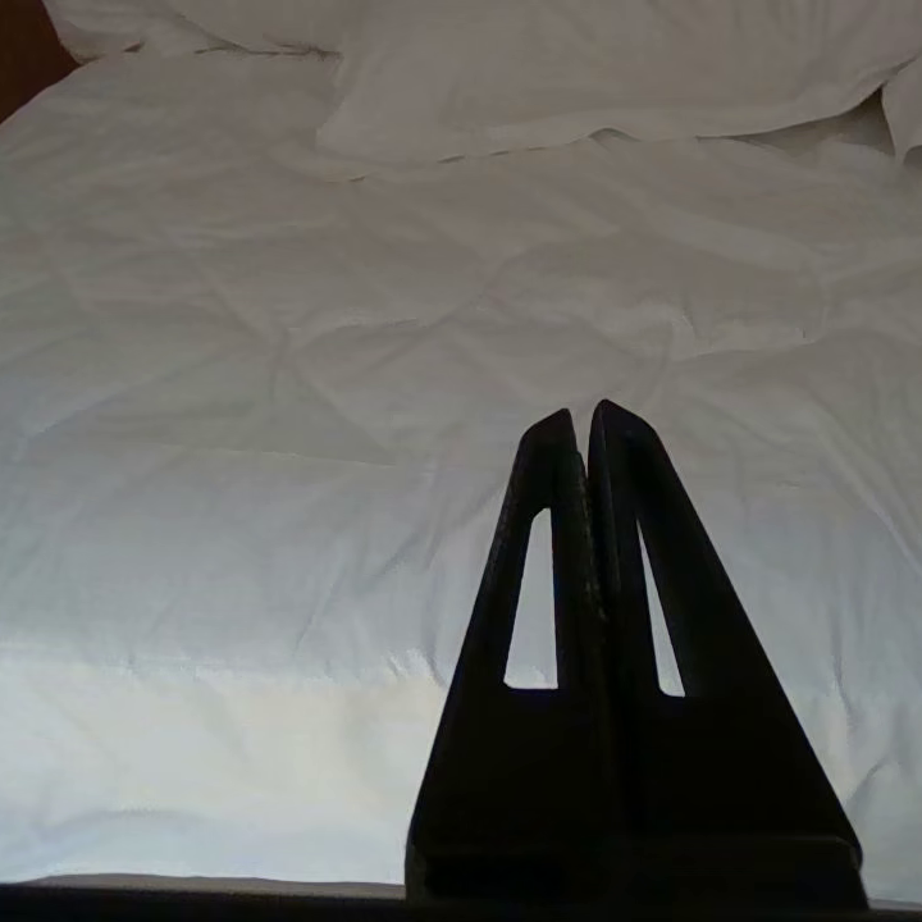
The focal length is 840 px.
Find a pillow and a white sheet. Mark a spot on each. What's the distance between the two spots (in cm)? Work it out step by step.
Pillow: pixel (471, 74), depth ≈ 90.7 cm
White sheet: pixel (101, 437), depth ≈ 59.8 cm
Offset across the image ≈ 47.9 cm
Depth offset = 90.7 − 59.8 = 30.9 cm
Distance = √(offset across the image² + depth offset²) = √(47.9² + 30.9²) = 57.0 cm
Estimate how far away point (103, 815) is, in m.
0.601
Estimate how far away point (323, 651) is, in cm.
48.8
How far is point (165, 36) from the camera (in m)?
1.162
